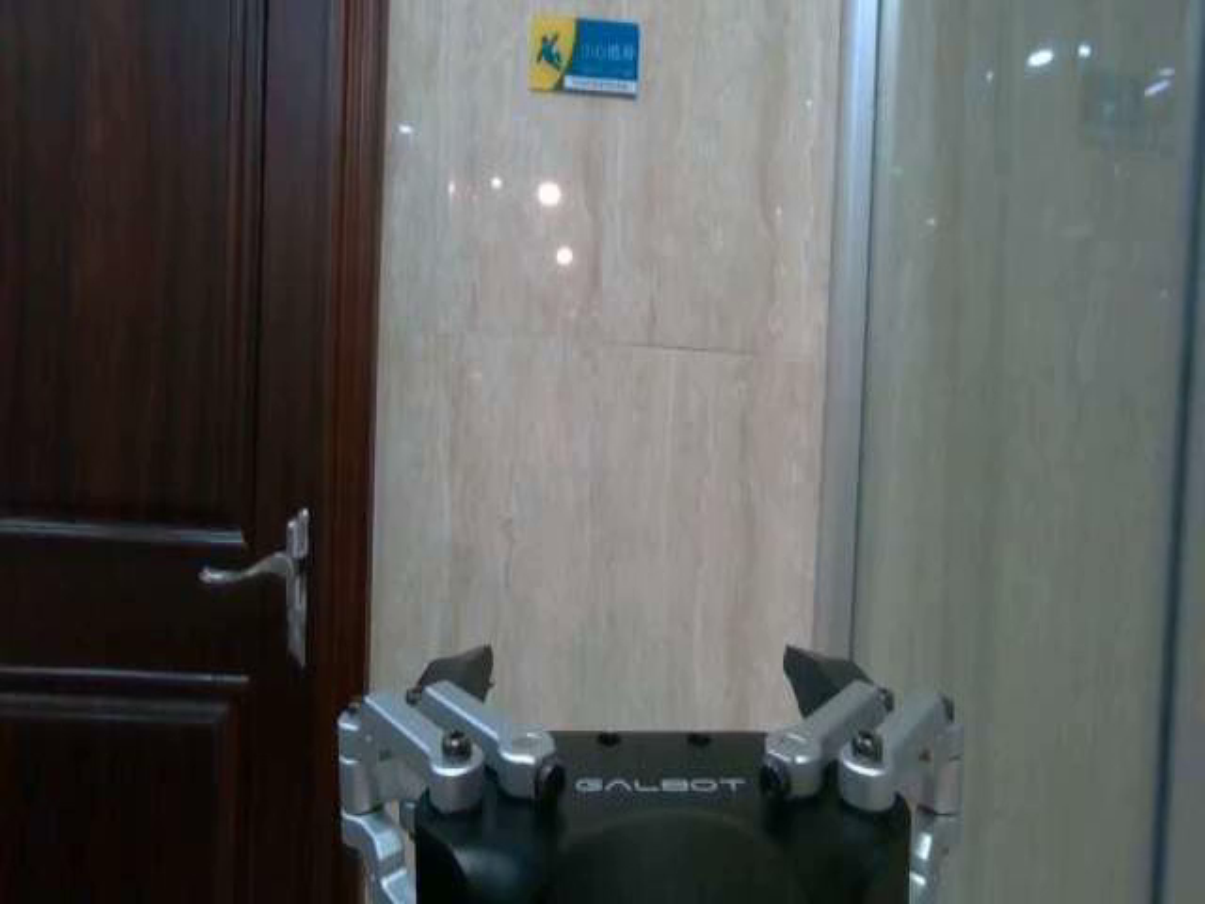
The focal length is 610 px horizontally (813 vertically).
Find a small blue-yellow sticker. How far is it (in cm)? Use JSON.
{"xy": [578, 55], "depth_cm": 66.9}
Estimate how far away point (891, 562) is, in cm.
66.4
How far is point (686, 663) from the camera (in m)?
0.689
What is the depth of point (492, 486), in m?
0.676
